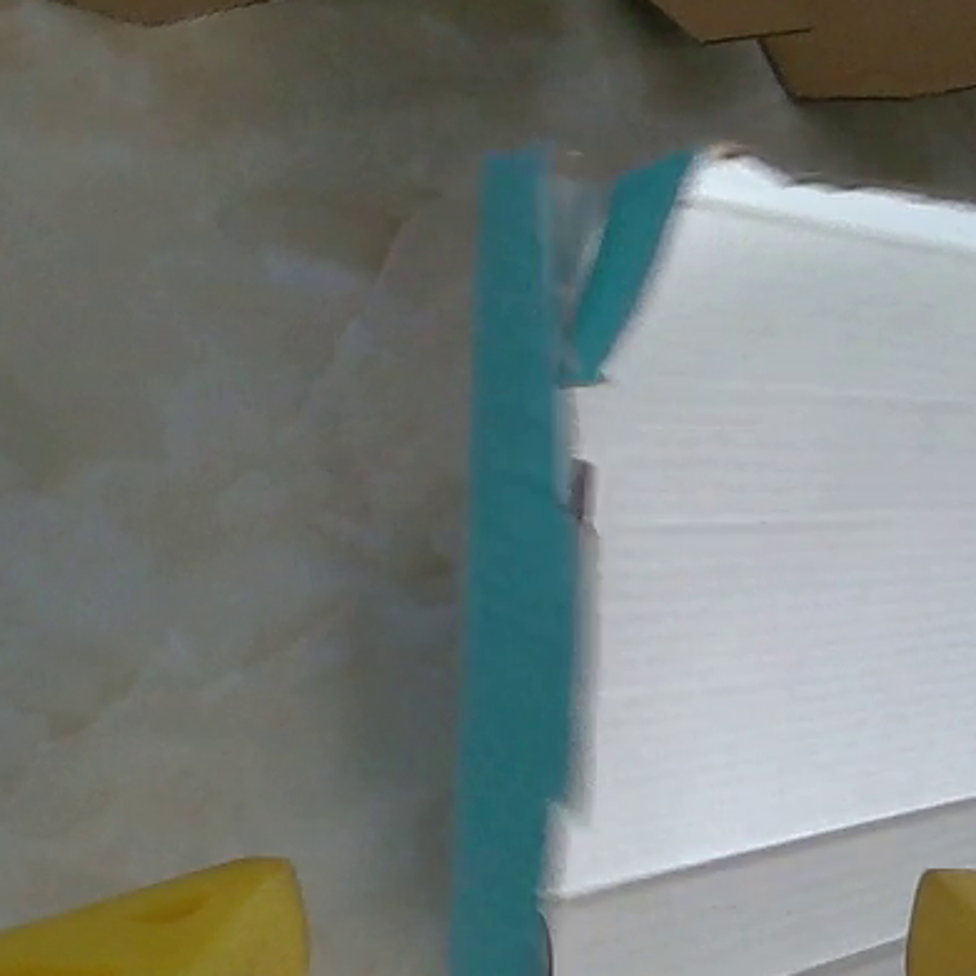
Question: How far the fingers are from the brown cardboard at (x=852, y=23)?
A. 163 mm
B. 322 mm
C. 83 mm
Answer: B

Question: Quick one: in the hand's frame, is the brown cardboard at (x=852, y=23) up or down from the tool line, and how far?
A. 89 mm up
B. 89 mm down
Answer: A

